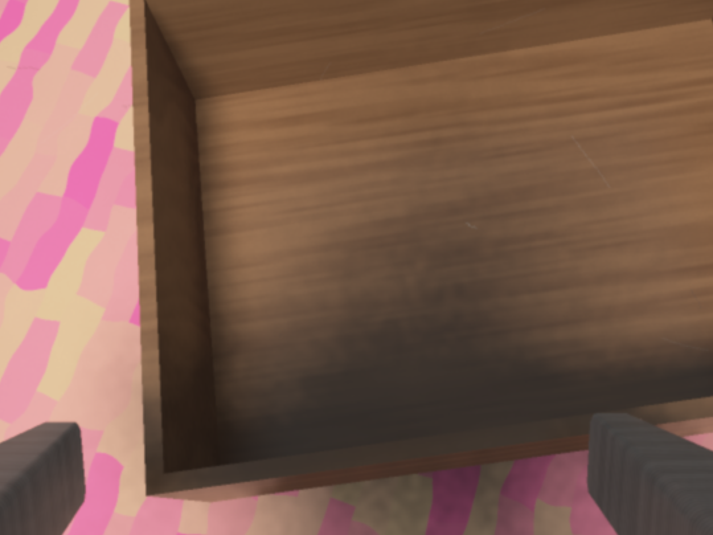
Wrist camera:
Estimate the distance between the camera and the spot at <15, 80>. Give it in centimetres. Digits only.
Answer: 22.0
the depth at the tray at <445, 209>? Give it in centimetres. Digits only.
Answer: 19.3
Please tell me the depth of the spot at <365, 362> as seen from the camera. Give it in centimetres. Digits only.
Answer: 18.1
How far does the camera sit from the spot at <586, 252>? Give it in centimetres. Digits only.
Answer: 18.7
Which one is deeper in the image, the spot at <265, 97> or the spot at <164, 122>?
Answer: spot at <265, 97>
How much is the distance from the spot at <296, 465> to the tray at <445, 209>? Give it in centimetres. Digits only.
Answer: 8.8
